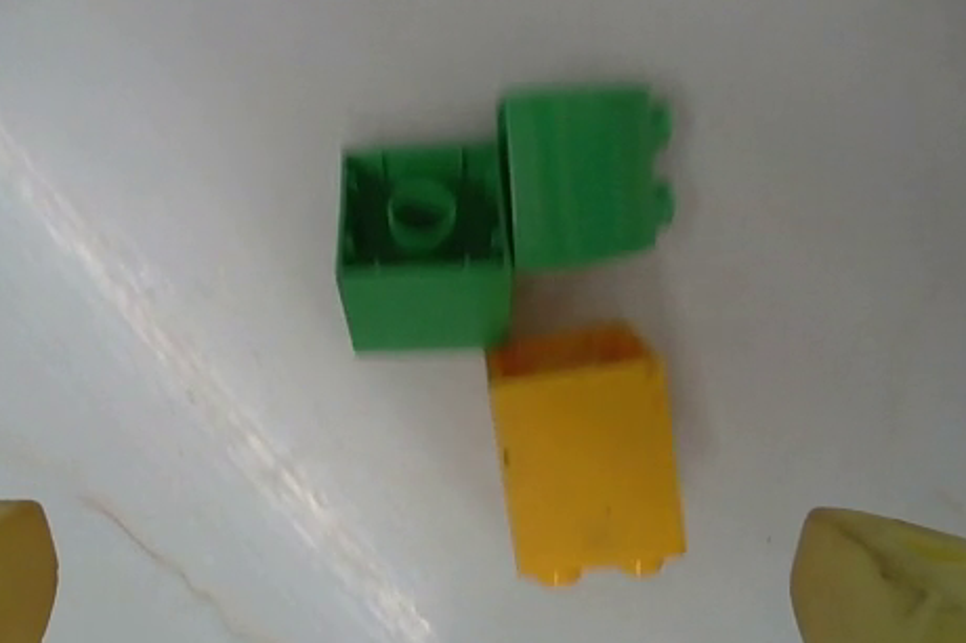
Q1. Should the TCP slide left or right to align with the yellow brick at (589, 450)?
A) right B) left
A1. A) right

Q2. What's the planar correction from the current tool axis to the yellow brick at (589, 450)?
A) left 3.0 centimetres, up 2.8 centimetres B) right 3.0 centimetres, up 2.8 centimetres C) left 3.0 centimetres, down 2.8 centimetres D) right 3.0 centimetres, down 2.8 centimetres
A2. D) right 3.0 centimetres, down 2.8 centimetres

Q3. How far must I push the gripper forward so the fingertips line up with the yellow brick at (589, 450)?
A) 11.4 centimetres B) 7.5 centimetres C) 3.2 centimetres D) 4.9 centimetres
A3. D) 4.9 centimetres

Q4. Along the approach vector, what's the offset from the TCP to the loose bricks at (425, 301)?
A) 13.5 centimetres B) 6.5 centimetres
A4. B) 6.5 centimetres

